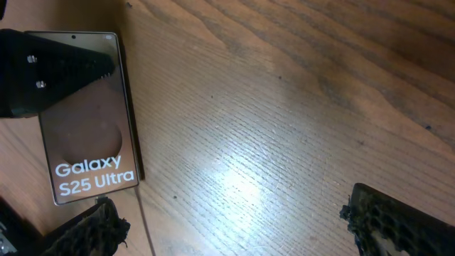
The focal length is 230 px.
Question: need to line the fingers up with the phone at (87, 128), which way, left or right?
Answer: left

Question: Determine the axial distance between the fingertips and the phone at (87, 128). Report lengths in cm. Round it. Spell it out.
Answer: thirteen centimetres

